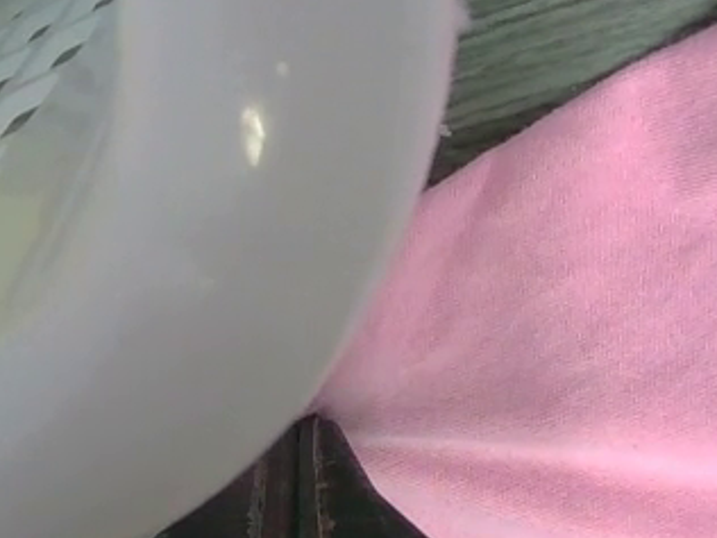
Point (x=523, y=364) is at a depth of 152 mm.
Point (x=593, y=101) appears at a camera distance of 137 mm.
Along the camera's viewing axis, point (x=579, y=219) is 143 mm out.
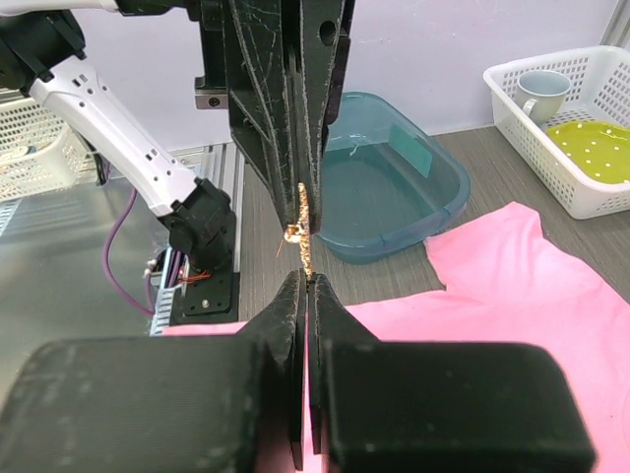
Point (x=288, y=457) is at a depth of 69 mm.
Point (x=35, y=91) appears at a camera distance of 395 mm.
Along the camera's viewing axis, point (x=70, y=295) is 608 mm out.
